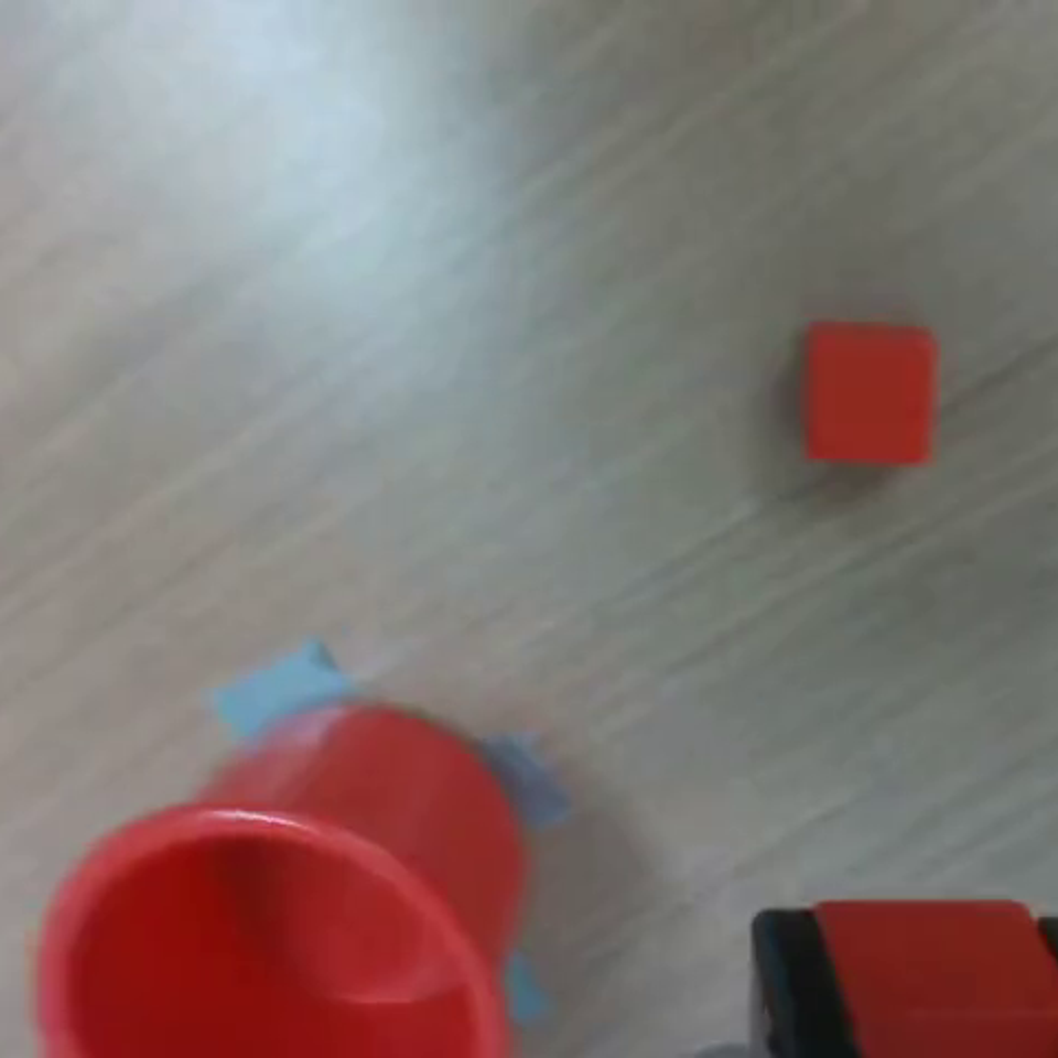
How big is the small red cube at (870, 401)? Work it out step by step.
Physical size ≈ 2.8 cm
Endpoints: (868, 461), (873, 324)
Size in pixels = √((873 − 868)² + (461 − 324)²) = 137 px
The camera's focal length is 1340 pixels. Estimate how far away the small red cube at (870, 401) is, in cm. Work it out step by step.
Distance = focal length × physical size / size in pixels = 1340 × 2.8 / 137 = 27.4 cm
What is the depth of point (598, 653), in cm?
31.9
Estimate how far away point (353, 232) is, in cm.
29.8
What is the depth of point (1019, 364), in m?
0.29
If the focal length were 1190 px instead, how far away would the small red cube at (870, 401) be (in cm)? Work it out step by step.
Distance = focal length × physical size / size in pixels = 1190 × 2.8 / 137 = 24.3 cm
